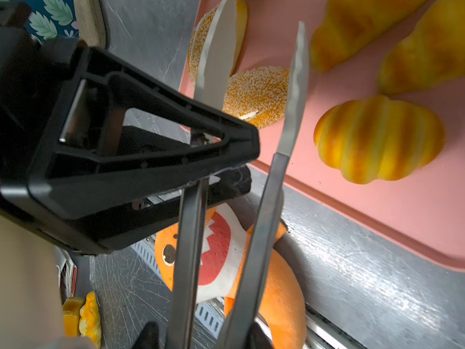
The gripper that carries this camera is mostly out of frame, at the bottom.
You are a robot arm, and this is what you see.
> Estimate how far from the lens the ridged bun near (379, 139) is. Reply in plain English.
About 185 millimetres from the camera.
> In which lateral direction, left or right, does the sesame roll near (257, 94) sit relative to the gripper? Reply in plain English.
Should be right.
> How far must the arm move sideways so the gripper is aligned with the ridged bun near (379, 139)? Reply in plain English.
140 millimetres right, roughly.
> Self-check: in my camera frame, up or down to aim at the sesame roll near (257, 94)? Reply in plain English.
Direction: up.
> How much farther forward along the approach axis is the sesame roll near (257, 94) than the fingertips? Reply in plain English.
Roughly 202 millimetres ahead of the tips.
